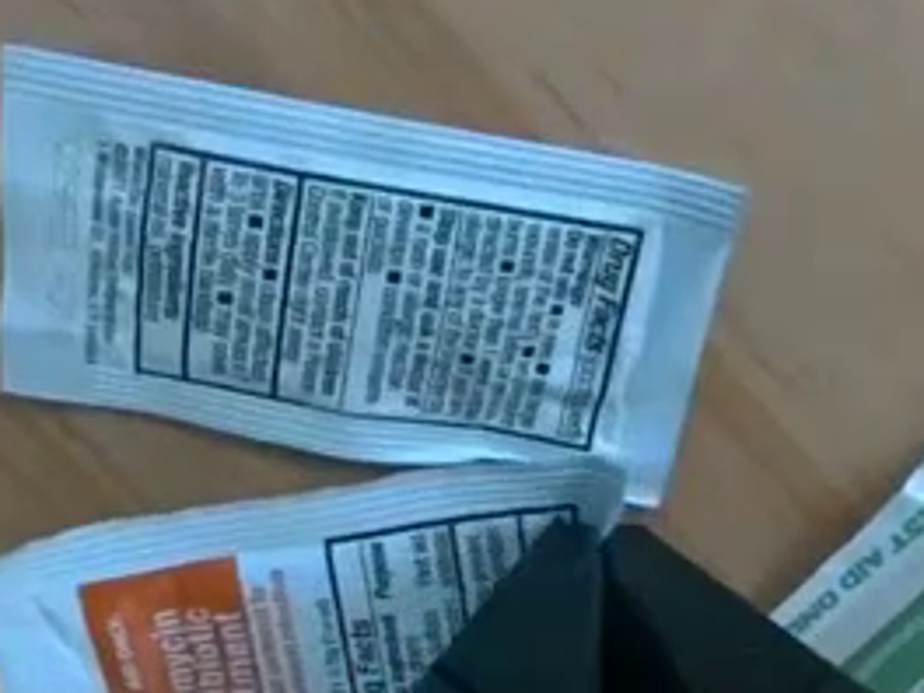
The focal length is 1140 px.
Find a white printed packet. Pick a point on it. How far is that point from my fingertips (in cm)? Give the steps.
Where the fingertips would meet: pixel (608, 564), depth: about 10.9 cm
White printed packet: pixel (334, 281), depth: about 9.8 cm
Ahead = object depth - fingertip depth = 9.8 - 10.9 = -1.1 cm
Right of the fingertips: about -2.5 cm
Down from the fingertips: about -2.6 cm
Distance = sqrt(ahead^2 + right^2 + down^2) = sqrt((-1.1)^2 + (-2.5)^2 + (-2.6)^2) = 3.8 cm
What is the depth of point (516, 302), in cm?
9.8
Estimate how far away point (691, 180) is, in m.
0.095
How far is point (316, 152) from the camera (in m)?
0.095
